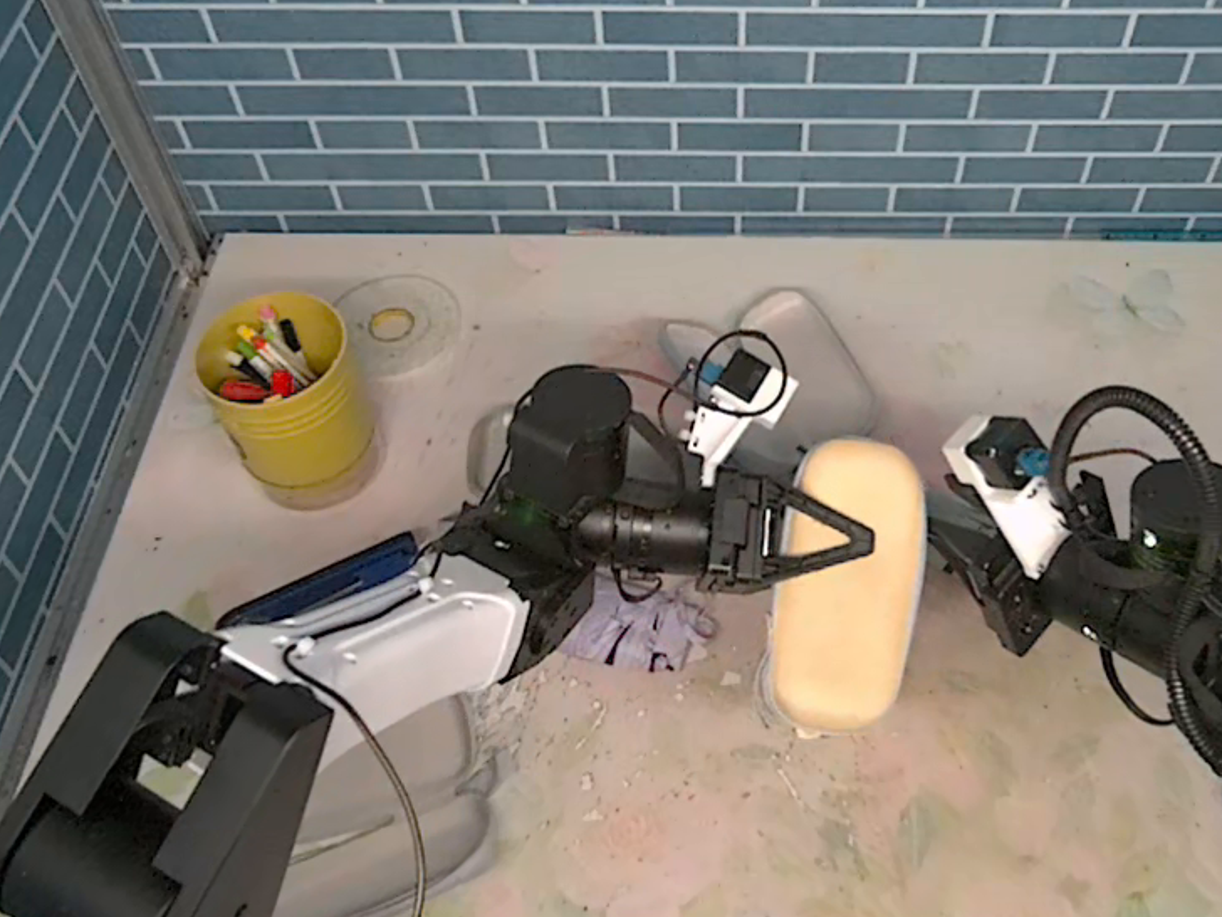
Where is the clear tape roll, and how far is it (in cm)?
(395, 326), 116.8 cm
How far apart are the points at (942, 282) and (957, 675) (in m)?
0.42
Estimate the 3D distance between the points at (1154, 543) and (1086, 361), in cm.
57.2
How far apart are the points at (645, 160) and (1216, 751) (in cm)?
78.3
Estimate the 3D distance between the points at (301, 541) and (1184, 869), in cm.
71.9
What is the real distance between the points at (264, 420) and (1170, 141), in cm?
85.2
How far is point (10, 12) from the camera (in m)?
0.98
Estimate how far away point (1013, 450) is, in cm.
65.9
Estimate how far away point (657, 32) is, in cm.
108.6
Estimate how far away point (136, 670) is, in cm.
48.1
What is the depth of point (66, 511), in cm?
105.3
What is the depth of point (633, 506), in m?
0.73
